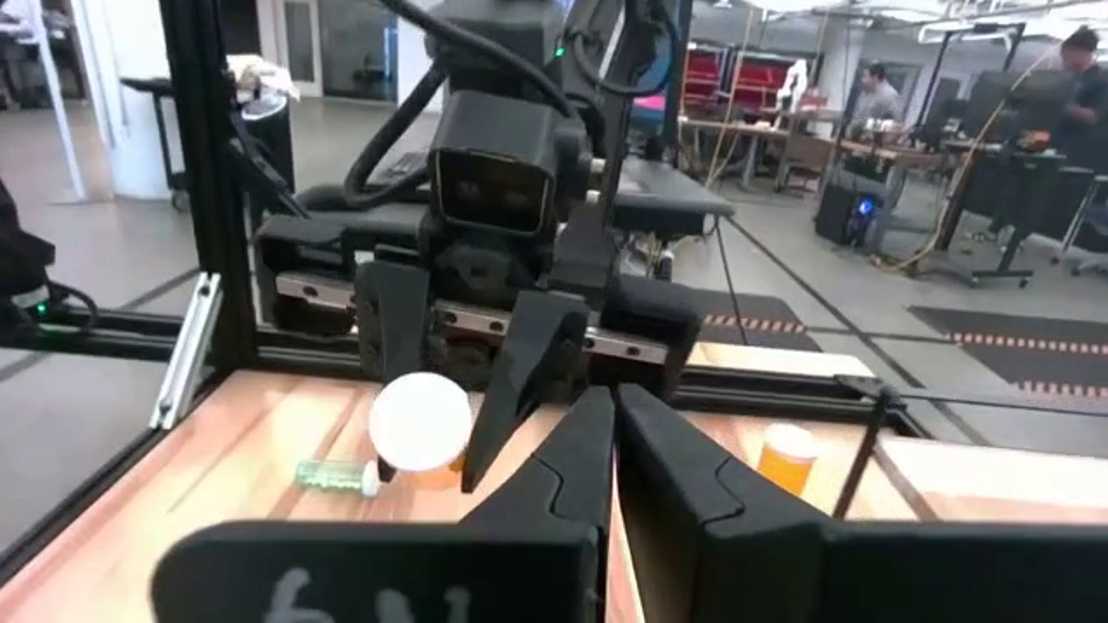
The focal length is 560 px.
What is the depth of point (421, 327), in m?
0.209
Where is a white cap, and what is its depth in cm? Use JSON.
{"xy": [421, 417], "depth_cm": 14.4}
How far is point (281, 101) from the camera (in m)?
1.767
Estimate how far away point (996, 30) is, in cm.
391.6
